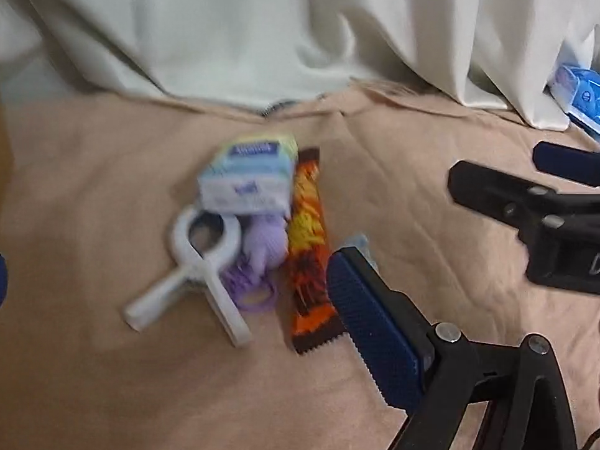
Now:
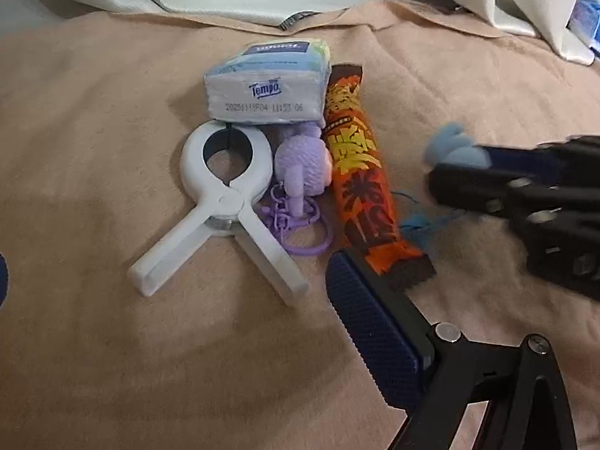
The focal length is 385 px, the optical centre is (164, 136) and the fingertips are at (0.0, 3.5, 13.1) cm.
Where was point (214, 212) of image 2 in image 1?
[189, 275]
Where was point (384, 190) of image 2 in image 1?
[323, 265]
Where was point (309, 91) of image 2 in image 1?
[279, 189]
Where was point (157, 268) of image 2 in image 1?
[143, 311]
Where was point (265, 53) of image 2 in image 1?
[245, 156]
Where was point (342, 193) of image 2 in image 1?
[291, 268]
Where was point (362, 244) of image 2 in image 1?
[302, 306]
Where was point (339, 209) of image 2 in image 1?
[288, 279]
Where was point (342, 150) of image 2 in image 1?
[294, 235]
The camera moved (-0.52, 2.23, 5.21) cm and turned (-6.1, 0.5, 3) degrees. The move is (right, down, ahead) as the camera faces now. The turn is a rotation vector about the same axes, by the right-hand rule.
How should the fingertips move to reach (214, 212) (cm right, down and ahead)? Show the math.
Same point in image 1: (189, 275)
Lens distortion: small
Without the rotation = (189, 275) rotated by (6.1, -0.5, -3) degrees = (191, 229)
Shift in x = 191 - 214 = -23 px
Pixels from centre = 191 - 164 = 27 px
Depth = (focal length * move right - pixels from centre * move ahead) / shift = (385 * (-0.52) - 27 * 5.21) / (-23) = (-200.2 - 140.67) / (-23) = -340.87 / (-23) = 14.8 cm
Right of the camera = (x - centre x) * depth / focal length = (214 - 164) * 14.8 / 385 = 1.9 cm
Down from the camera = (y - centre y) * depth / focal length = (212 - 136) * 14.8 / 385 = 2.9 cm
From the fingertips = (right, down, depth) - fingertips = (1.9, 2.9, 14.8) - (0.0, 3.5, 13.1) = (1.9, -0.6, 1.7) cm
Is that point where the fingertips would close? no
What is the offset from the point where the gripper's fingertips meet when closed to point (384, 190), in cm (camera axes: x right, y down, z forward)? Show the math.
Same point in image 1: (323, 265)
Lens distortion: too large to triangulate
Depth: about 13.4 cm
Right of the camera: about 8.7 cm
Down from the camera: about 2.1 cm
From the fingertips = (right, down, depth) - fingertips = (8.7, 2.1, 13.4) - (0.0, 3.5, 13.1) = (8.7, -1.4, 0.3) cm
Is that point where the fingertips would close? no
